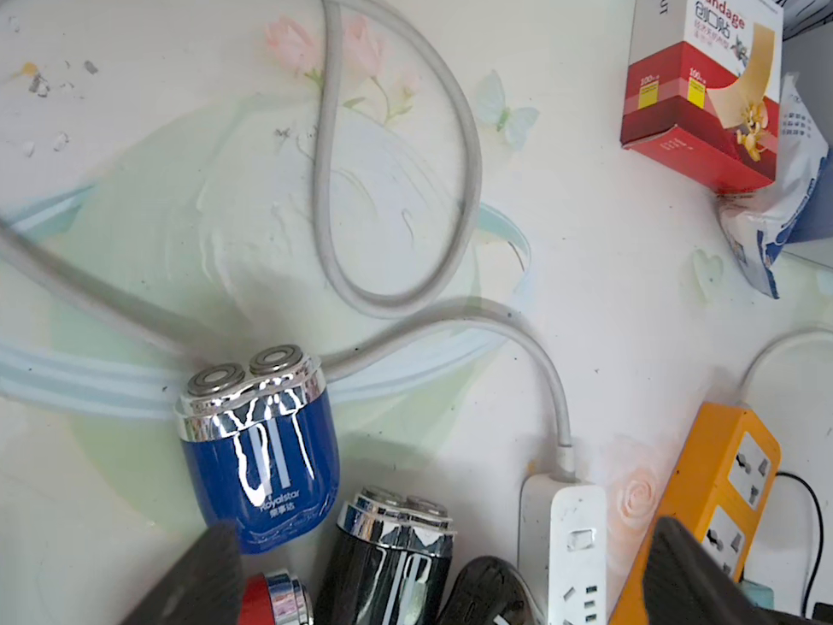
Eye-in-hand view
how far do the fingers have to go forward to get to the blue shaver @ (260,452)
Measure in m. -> roughly 0.096 meters
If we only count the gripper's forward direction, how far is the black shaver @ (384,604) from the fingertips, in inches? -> roughly 3.4 inches
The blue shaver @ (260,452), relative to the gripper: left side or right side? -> left
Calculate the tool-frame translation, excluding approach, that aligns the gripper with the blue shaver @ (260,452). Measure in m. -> 0.071 meters left; 0.079 meters down
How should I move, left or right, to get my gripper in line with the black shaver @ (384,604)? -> left
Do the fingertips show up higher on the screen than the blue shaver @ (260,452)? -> no
